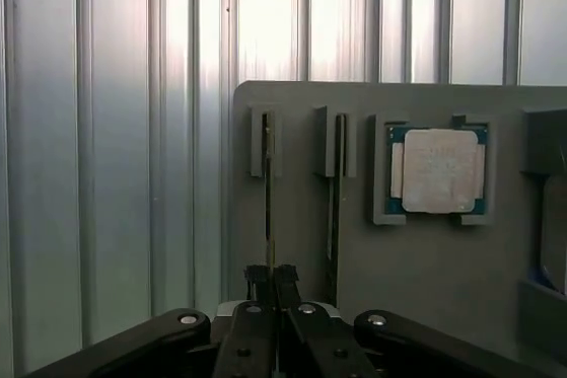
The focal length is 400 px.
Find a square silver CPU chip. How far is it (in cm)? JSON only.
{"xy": [441, 158], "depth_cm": 20.3}
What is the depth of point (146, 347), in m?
0.088
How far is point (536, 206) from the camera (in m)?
0.219
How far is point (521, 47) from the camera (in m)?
0.222
